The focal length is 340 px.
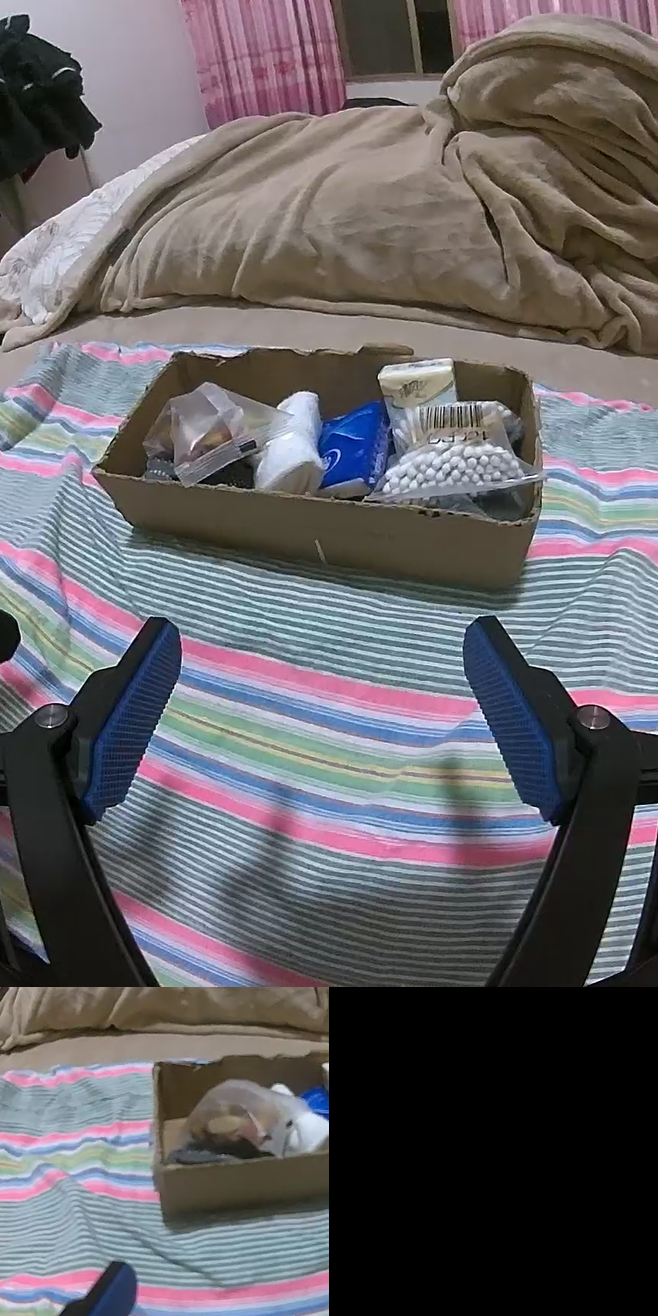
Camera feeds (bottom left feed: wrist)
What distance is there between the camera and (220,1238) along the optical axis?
244mm

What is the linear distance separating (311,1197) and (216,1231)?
8.3 centimetres

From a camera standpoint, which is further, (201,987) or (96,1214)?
(201,987)

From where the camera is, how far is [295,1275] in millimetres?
226

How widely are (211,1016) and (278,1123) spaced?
0.343 m

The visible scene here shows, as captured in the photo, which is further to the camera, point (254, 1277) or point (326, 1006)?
point (326, 1006)

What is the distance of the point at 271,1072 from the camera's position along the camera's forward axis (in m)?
0.307

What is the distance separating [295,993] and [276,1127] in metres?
0.359

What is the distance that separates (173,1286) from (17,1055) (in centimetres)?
47.1

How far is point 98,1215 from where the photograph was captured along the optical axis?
0.255 m

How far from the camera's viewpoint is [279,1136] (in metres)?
0.224

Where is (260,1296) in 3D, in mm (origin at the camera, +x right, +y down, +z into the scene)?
(66, 106, 225)

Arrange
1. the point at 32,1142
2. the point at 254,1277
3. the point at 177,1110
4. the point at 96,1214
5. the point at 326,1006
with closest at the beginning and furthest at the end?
1. the point at 254,1277
2. the point at 96,1214
3. the point at 177,1110
4. the point at 32,1142
5. the point at 326,1006

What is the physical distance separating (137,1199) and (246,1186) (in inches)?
3.66

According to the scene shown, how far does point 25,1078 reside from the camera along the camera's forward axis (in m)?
0.403

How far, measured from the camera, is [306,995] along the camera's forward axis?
47.2 cm

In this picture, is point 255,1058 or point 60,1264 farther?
point 255,1058

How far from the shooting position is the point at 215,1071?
30.6 cm

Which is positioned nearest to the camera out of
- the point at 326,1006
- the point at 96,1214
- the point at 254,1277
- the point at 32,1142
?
the point at 254,1277

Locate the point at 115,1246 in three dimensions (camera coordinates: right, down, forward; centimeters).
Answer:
(-3.8, 6.8, 24.4)

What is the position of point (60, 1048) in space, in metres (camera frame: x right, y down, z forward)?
(-0.177, -0.164, 0.524)

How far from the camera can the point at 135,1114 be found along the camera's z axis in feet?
1.161

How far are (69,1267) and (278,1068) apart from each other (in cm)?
24.9
